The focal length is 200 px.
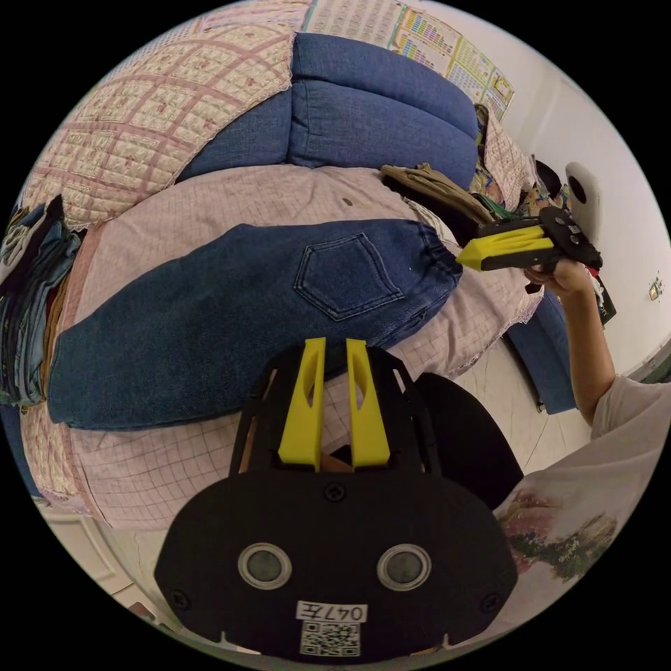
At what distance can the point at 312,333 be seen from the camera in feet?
0.714

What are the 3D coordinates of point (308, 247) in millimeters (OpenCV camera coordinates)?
(-44, -138, 263)

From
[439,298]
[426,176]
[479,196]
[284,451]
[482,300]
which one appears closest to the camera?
[284,451]

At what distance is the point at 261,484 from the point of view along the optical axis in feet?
0.155

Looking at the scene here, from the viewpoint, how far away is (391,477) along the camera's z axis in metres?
0.050

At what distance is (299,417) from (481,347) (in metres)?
0.382

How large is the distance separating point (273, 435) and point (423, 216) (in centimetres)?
58.2

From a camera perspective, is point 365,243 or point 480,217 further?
point 480,217

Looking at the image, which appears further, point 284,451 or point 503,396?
point 503,396

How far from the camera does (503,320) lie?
0.374m

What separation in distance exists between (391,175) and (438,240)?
0.416m

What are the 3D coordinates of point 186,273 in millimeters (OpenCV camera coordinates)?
(-213, -97, 216)

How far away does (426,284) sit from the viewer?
10.76 inches

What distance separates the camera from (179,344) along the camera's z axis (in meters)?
0.185

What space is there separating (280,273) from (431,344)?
9.34 inches

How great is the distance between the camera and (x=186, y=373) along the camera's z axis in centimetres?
17.5

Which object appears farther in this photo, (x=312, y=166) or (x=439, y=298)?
(x=312, y=166)

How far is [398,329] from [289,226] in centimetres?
23.5

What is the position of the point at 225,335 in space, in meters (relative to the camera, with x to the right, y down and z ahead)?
(-0.130, -0.008, 0.203)

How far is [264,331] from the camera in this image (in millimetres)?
216

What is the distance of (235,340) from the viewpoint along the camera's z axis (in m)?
0.205

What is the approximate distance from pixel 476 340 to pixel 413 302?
177 mm

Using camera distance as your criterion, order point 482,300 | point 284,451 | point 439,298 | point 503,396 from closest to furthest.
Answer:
point 284,451 < point 439,298 < point 482,300 < point 503,396
